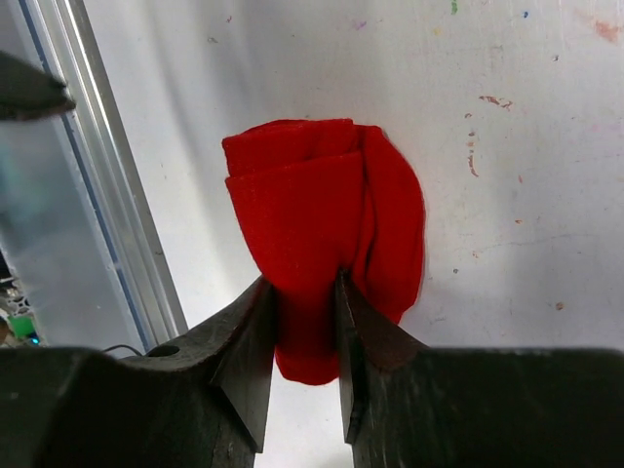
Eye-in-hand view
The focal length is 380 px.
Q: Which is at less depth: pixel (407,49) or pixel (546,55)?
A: Pixel (546,55)
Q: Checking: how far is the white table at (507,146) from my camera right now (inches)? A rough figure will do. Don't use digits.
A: Four inches
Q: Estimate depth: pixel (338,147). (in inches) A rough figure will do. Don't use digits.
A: Five inches
